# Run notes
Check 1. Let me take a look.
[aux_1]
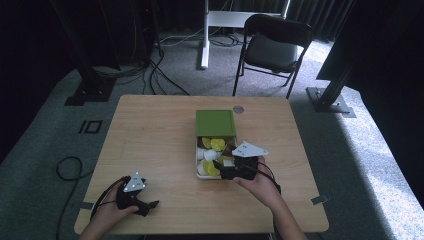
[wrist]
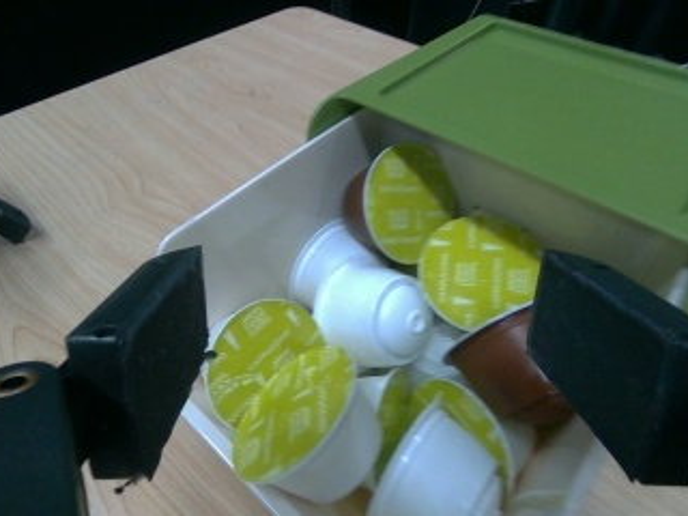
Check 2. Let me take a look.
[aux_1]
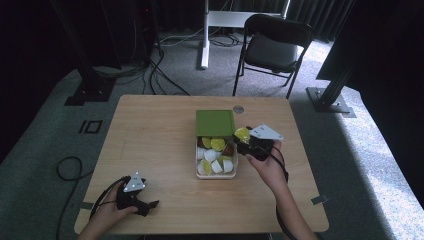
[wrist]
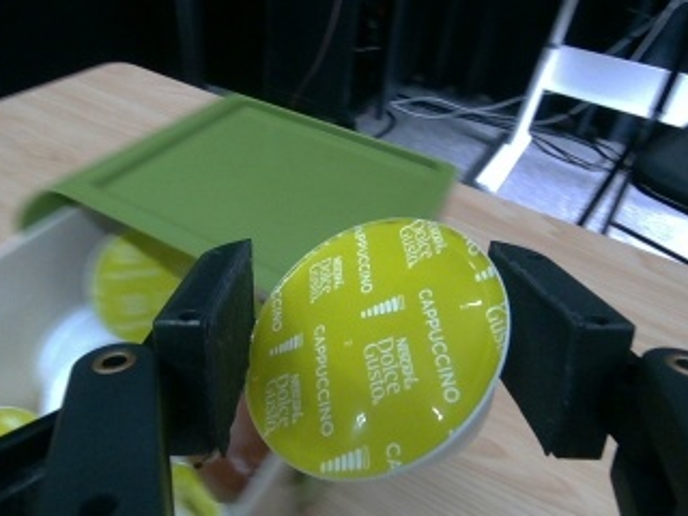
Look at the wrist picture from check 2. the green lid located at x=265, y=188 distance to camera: 8.1 inches.
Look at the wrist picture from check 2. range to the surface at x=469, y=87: 84.1 inches.
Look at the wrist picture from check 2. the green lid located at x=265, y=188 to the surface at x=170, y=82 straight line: 17.5 inches.
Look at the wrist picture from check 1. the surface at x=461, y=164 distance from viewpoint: 8.4 inches.
